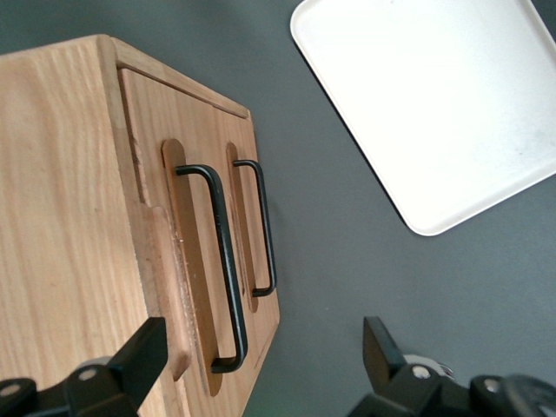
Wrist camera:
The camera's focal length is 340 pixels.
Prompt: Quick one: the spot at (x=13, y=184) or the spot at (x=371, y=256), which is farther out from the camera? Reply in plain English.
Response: As for the spot at (x=371, y=256) and the spot at (x=13, y=184), the farther away is the spot at (x=371, y=256).

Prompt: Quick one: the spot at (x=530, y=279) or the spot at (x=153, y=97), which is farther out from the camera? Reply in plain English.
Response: As for the spot at (x=153, y=97) and the spot at (x=530, y=279), the farther away is the spot at (x=530, y=279).

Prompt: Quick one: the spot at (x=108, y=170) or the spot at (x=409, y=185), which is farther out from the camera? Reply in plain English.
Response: As for the spot at (x=409, y=185) and the spot at (x=108, y=170), the farther away is the spot at (x=409, y=185).

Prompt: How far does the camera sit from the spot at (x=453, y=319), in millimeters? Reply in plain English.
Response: The photo places the spot at (x=453, y=319) at a depth of 507 millimetres.

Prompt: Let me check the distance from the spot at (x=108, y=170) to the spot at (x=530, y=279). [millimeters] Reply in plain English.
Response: The Euclidean distance from the spot at (x=108, y=170) to the spot at (x=530, y=279) measures 554 millimetres.

